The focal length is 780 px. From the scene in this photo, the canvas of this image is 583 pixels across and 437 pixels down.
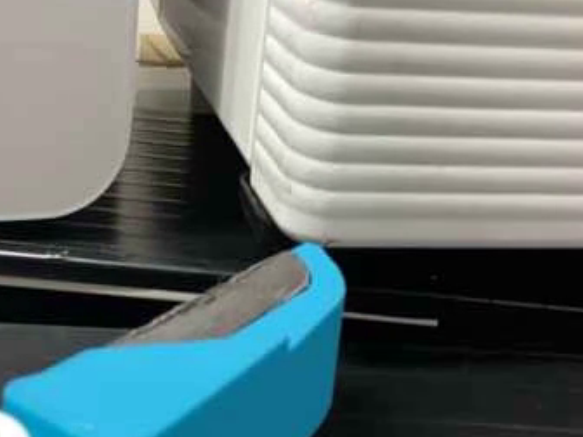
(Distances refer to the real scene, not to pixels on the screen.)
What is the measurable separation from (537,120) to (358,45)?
0.060m

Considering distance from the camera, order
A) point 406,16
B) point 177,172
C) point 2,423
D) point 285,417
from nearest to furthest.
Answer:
point 2,423 < point 285,417 < point 406,16 < point 177,172

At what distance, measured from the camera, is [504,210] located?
24.8 centimetres

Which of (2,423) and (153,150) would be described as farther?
(153,150)

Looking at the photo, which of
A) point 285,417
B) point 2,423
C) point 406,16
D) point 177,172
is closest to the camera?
point 2,423

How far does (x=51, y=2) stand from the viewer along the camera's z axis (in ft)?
0.769

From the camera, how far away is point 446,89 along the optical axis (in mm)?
224

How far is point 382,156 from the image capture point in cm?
23.1

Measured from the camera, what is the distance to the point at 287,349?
10.6cm

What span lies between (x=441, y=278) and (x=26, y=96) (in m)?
0.162

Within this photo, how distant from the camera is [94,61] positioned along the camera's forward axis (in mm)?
247

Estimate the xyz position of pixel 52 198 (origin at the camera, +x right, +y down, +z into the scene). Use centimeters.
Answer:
(-8.4, -0.7, 26.9)

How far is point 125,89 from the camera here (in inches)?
10.01

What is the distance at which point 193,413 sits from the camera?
0.087m

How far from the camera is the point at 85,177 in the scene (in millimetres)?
269

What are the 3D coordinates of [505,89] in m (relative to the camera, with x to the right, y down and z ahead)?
(0.060, -0.037, 0.228)

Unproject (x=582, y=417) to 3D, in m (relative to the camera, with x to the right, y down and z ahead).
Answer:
(0.091, 0.062, 0.264)

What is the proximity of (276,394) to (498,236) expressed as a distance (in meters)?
0.161

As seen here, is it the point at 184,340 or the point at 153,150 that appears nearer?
the point at 184,340

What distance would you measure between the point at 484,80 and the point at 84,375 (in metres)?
0.166

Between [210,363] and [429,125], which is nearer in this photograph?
[210,363]

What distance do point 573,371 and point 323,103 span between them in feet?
0.458

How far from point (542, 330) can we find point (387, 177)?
4.12 inches
